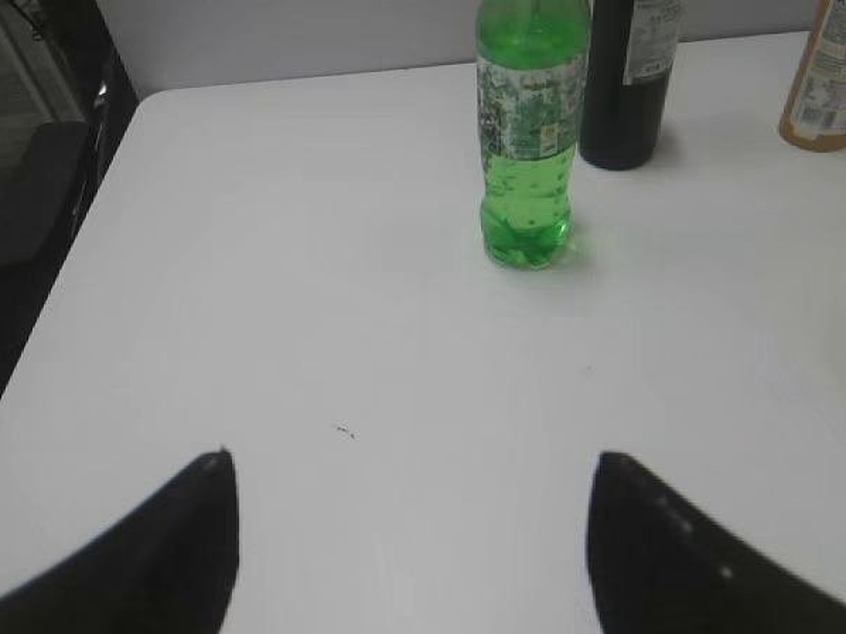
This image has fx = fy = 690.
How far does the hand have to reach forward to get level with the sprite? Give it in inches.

11.6

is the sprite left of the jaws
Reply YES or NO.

NO

